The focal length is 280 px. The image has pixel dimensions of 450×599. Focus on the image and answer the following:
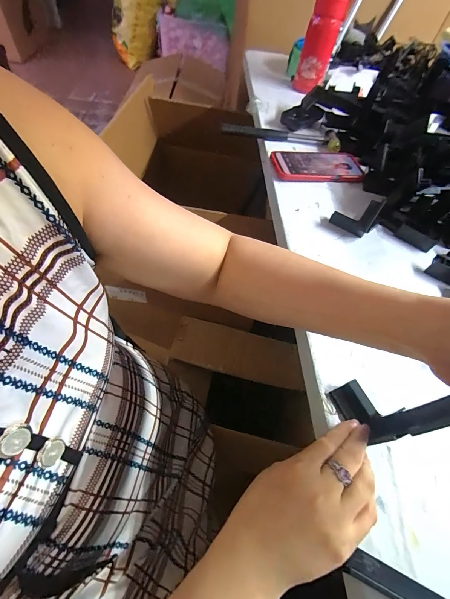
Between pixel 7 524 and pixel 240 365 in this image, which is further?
pixel 240 365

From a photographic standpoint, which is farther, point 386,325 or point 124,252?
point 124,252

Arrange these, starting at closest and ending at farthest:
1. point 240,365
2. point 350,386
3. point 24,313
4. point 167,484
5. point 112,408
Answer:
1. point 24,313
2. point 350,386
3. point 112,408
4. point 167,484
5. point 240,365

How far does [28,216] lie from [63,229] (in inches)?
0.78

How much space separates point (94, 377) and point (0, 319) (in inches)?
4.20

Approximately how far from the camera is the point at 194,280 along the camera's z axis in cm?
30.4

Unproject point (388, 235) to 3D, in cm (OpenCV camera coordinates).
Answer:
(25.9, -10.2, 45.1)

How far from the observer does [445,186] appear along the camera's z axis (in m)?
0.44

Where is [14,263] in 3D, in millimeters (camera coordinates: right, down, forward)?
(-134, -23, 181)

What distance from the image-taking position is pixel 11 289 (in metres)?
0.18

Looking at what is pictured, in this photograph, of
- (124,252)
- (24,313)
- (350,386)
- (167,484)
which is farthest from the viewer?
(167,484)

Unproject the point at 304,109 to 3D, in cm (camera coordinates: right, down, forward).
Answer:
(17.3, -41.4, 61.8)

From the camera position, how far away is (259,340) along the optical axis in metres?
0.77

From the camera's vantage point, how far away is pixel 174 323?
73.5 centimetres

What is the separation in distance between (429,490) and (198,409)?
0.38 metres

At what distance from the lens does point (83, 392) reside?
0.25 metres

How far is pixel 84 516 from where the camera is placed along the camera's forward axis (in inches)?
11.35

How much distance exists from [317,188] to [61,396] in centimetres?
47.7

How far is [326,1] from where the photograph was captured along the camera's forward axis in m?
0.60

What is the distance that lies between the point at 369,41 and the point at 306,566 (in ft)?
3.90

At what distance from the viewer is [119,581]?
0.33 metres

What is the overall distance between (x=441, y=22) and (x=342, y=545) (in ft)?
4.86

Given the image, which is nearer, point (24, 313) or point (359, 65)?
point (24, 313)
